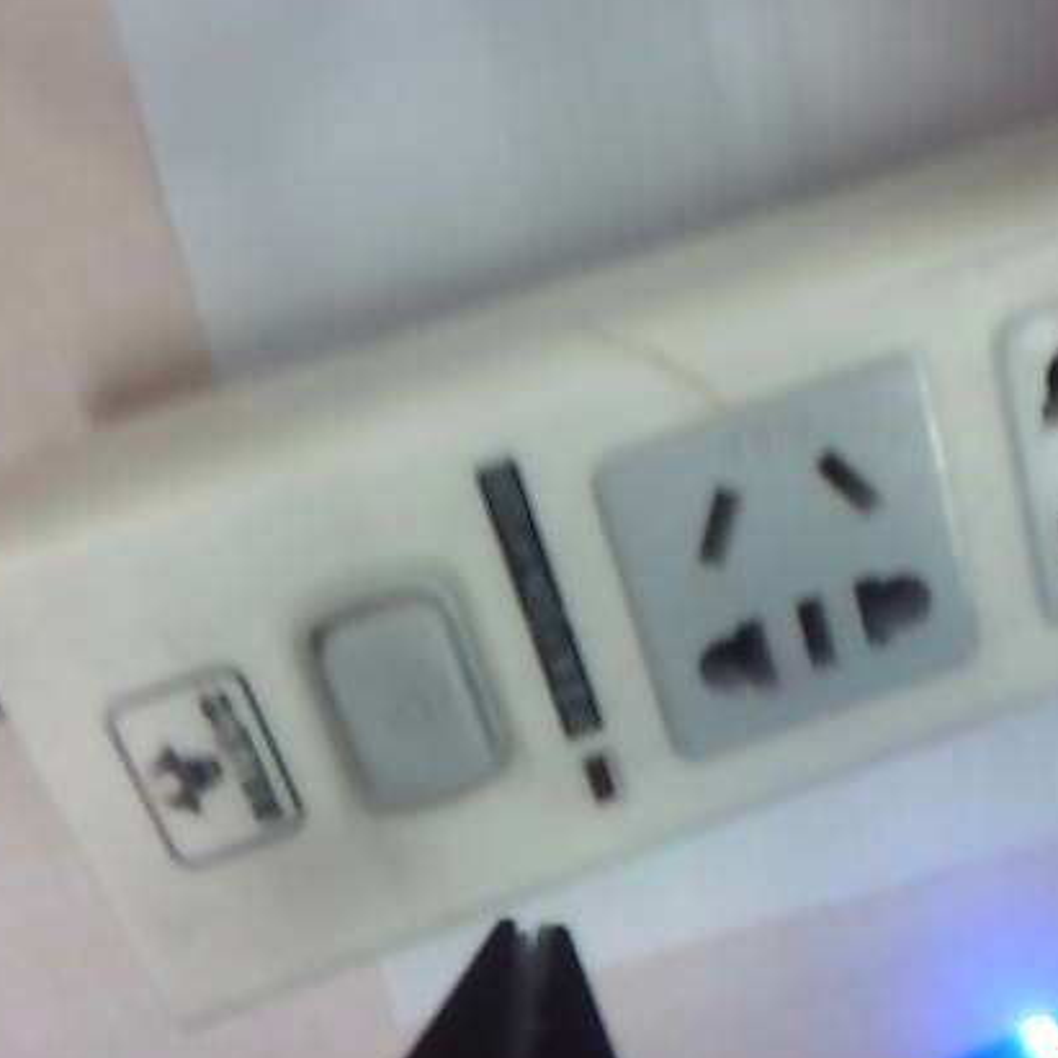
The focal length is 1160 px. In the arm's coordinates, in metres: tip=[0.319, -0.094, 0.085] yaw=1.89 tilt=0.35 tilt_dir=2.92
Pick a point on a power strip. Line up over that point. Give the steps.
Power strip: at (369, 642)
Spot straight below the gripper: (511, 807)
Error right in the picture ≈ -0.013 m
Error up in the picture ≈ 0.018 m
Picture right, in the arm's axes = (cos(yaw), sin(yaw)) = (cos(1.89), sin(1.89)) = (-0.314, 0.949)
Picture up, in the arm's axes = (-sin(yaw), cos(yaw)) = (-0.949, -0.314)
Move = error right × picture right + error up × picture up = -0.013 × (-0.314, 0.949) + 0.018 × (-0.949, -0.314) = (-0.013, -0.018) m
New position = tip + move = (0.319, -0.094) + (-0.013, -0.018) = (0.306, -0.112) m
Distance to move = √((-0.013)² + (-0.018)²) = 0.022 m
Already lined up (within 0.02 m)? 0.022 ≥ 0.02, so no
